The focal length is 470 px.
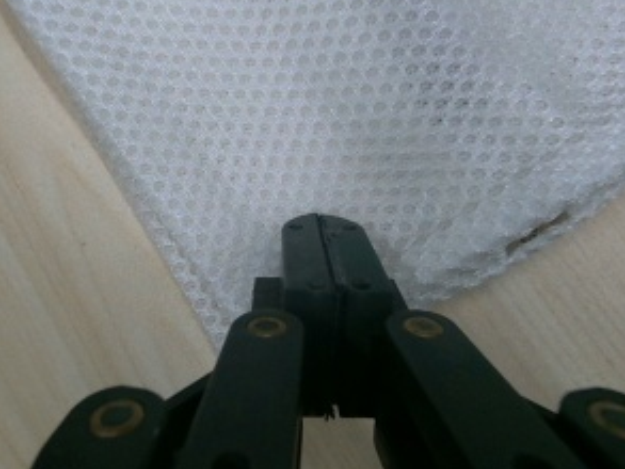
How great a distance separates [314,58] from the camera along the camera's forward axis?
0.114 metres

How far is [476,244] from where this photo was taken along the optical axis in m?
0.112

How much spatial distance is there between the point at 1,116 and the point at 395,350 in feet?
0.386

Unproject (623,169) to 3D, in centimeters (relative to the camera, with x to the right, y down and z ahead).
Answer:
(7.1, -1.5, 11.1)

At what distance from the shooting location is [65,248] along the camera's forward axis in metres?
0.115

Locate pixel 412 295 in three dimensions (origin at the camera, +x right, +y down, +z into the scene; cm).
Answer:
(2.1, 1.3, 9.9)

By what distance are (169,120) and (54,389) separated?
7.5 cm

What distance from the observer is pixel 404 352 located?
0.206 feet

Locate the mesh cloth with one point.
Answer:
(382, 109)

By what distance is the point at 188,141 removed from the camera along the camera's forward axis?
11.5 centimetres

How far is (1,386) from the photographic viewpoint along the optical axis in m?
0.115

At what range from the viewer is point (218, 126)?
4.54 inches

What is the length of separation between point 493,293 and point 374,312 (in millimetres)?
52

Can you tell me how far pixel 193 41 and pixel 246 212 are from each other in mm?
50

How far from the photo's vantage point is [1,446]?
0.375 feet
